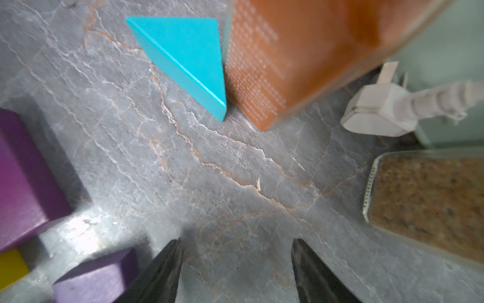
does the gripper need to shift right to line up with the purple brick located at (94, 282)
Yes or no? no
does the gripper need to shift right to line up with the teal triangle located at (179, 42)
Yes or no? no
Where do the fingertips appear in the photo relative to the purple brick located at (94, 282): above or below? above
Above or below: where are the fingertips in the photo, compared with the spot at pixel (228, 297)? above
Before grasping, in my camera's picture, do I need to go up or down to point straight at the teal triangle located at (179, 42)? up
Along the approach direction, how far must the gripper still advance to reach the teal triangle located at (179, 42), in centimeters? 2.7 centimetres
